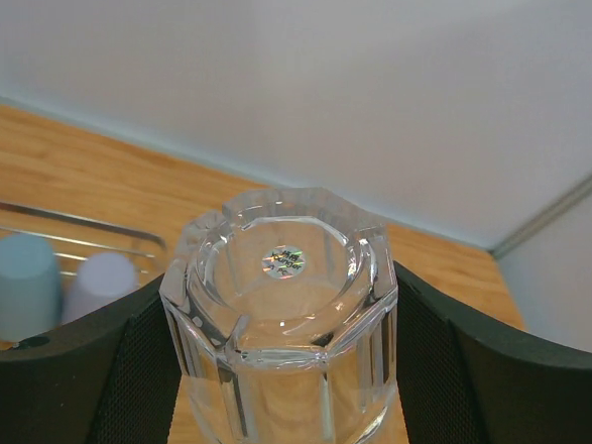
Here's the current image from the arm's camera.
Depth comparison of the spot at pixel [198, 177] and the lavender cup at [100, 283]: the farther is the spot at pixel [198, 177].
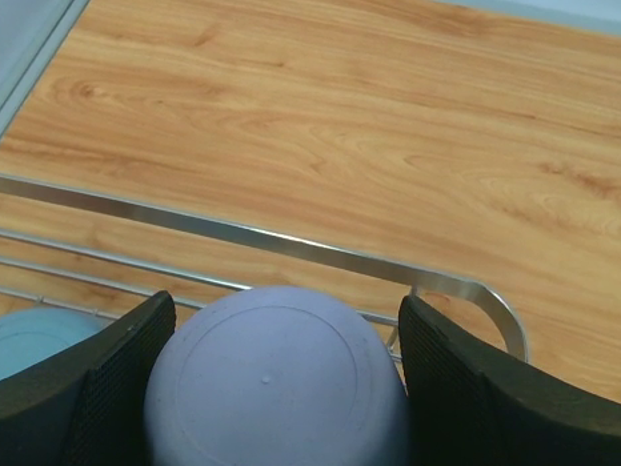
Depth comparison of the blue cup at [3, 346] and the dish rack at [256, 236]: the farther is the dish rack.
